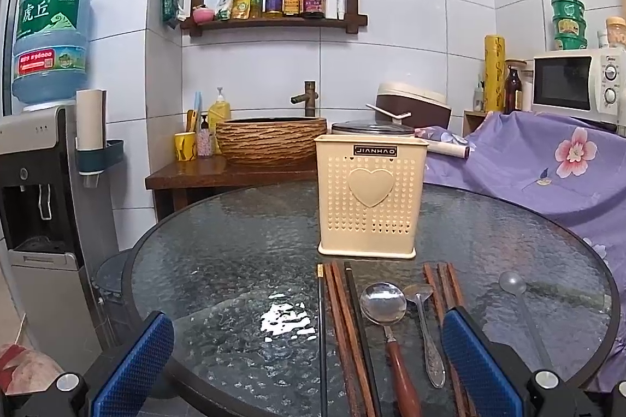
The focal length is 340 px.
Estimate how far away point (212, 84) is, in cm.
131.8
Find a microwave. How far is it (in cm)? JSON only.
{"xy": [577, 83], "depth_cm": 78.8}
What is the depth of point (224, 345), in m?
0.28
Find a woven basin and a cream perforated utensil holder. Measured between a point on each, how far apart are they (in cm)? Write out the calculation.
Woven basin: at (271, 140), depth ≈ 99.3 cm
Cream perforated utensil holder: at (371, 203), depth ≈ 42.4 cm
Offset across the image ≈ 28.4 cm
Depth offset = 99.3 − 42.4 = 56.9 cm
Straight-line distance = √(offset across the image² + depth offset²) = √(28.4² + 56.9²) = 63.6 cm
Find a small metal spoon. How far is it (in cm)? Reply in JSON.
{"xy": [427, 339], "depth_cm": 27.4}
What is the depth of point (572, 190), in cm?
71.3
